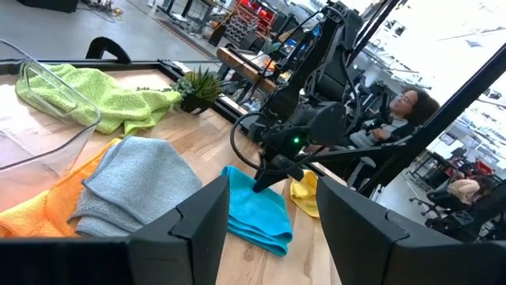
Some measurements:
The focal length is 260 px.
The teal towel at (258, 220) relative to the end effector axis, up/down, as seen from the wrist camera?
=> 22.5cm down
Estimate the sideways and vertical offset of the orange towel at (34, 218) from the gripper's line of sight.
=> 22.6cm left / 9.8cm down
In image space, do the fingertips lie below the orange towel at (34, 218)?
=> no
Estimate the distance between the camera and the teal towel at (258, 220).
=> 45.3cm
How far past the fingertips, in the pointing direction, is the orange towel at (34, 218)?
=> 11.2cm
